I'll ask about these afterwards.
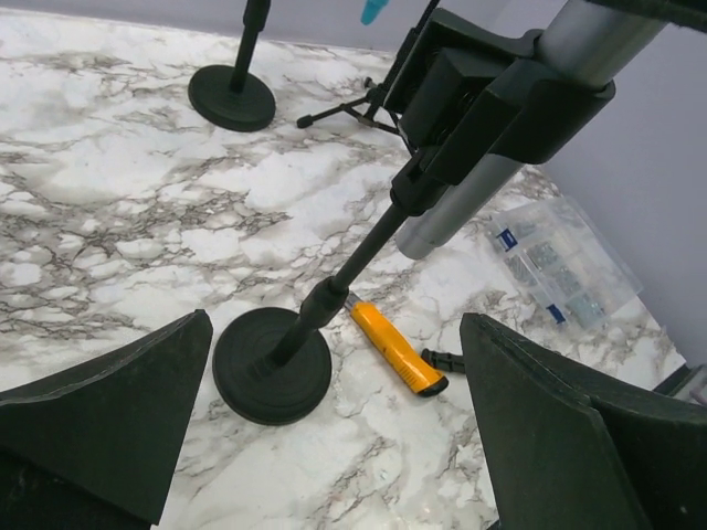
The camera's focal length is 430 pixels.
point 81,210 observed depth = 403 millimetres
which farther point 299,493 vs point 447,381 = point 447,381
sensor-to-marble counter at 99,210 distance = 410 millimetres
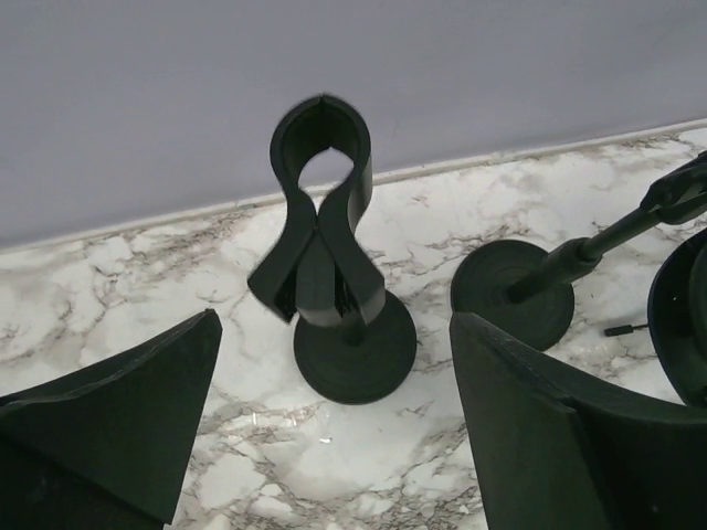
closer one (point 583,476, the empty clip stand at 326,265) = point 583,476
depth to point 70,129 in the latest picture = 302 millimetres
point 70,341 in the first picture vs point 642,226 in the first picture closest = point 70,341 in the first picture
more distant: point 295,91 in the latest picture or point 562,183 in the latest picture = point 562,183 in the latest picture
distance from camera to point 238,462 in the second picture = 378 millimetres
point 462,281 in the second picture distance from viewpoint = 394 millimetres
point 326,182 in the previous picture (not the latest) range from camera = 558 millimetres
